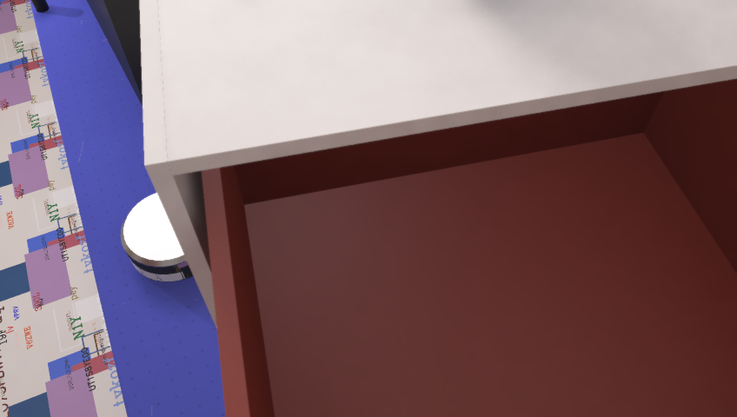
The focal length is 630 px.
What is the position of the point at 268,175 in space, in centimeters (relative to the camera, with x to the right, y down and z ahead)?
(-6.2, -2.0, 39.6)

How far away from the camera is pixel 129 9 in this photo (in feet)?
1.865

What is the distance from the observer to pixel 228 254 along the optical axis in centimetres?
25.2

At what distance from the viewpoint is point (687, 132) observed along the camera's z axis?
0.404 meters

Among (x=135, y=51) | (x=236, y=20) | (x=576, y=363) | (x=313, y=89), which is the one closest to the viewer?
(x=313, y=89)

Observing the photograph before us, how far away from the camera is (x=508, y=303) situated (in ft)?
1.217

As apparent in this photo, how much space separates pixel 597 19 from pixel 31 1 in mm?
753

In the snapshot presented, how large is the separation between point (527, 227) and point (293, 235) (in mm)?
149

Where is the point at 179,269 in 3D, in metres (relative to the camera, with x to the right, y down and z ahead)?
(-0.166, 0.054, 0.556)

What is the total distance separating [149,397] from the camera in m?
0.511

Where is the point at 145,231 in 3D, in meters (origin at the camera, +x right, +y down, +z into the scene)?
(-0.199, 0.021, 0.564)

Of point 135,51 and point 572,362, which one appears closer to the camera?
point 572,362

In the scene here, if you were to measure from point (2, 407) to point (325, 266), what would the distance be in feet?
3.681

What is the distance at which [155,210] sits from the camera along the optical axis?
0.577 m

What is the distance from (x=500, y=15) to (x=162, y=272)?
0.390 metres

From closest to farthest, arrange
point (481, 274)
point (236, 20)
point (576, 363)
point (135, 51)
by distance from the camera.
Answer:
1. point (236, 20)
2. point (576, 363)
3. point (481, 274)
4. point (135, 51)

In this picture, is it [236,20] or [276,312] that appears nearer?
[236,20]

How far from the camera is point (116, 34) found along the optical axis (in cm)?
59.1

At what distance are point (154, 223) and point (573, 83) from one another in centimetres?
42.2

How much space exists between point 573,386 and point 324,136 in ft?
0.672

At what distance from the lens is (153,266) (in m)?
0.547

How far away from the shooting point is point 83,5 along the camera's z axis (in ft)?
2.661
